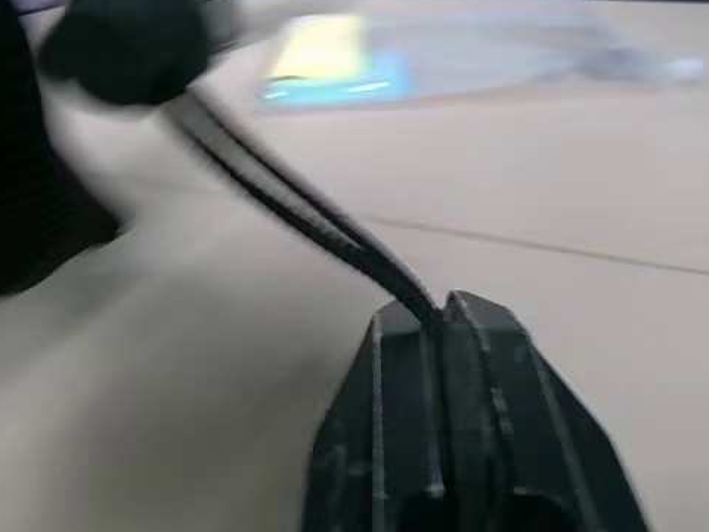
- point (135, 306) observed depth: 18.6 centimeters
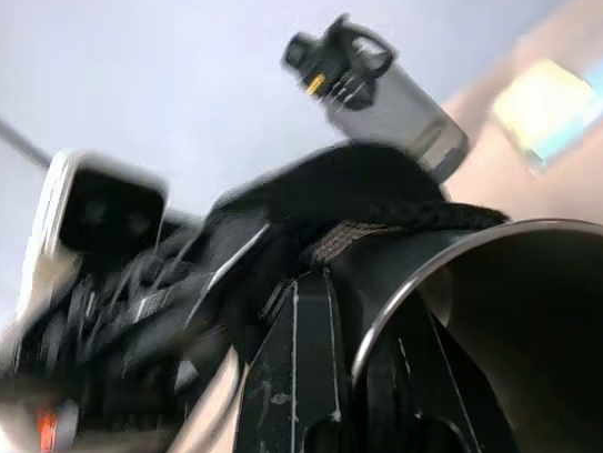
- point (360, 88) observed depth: 42.1 centimeters
